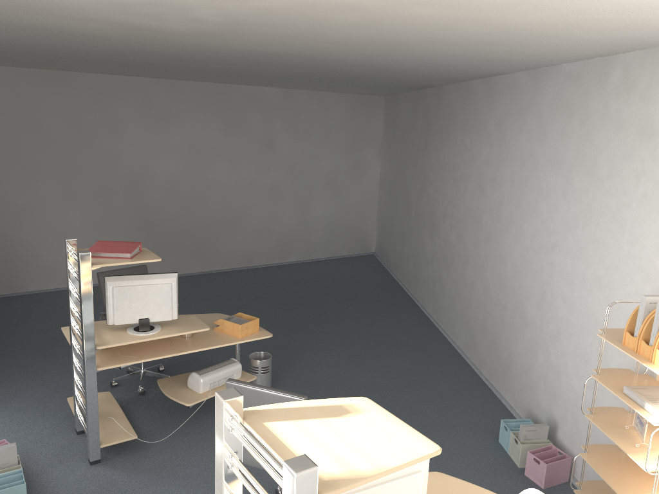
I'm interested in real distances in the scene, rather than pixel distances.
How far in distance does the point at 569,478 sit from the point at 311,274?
19.0ft

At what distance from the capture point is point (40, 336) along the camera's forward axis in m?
6.39

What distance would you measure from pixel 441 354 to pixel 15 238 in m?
5.74

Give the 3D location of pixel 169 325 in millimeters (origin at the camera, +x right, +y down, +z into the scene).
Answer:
(-1235, 609, 4407)

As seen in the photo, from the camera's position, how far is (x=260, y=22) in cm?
311

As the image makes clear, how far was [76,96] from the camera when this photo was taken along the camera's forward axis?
7692 mm

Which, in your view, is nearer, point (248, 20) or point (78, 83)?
point (248, 20)

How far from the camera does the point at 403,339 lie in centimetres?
675

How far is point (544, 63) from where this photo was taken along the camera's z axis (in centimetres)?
440

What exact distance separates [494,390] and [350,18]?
13.0 ft

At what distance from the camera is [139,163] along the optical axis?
833cm

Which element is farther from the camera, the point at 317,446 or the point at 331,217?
the point at 331,217

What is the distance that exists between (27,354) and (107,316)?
2314 millimetres

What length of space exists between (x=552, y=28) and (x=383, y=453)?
2.30 metres

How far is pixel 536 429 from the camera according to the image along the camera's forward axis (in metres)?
4.29

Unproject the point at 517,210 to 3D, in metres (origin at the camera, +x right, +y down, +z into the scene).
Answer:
(1.69, -0.33, 5.14)

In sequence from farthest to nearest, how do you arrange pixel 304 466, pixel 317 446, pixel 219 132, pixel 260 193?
pixel 260 193 → pixel 219 132 → pixel 317 446 → pixel 304 466

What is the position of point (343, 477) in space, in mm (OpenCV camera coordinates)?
(40, 667, 1650)

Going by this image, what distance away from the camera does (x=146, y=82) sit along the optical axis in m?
8.16

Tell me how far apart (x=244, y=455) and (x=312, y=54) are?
2.97 meters

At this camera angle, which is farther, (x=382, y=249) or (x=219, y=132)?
(x=382, y=249)

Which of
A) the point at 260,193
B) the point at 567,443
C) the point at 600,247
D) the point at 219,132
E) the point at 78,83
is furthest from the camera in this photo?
the point at 260,193

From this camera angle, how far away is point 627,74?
3.63m
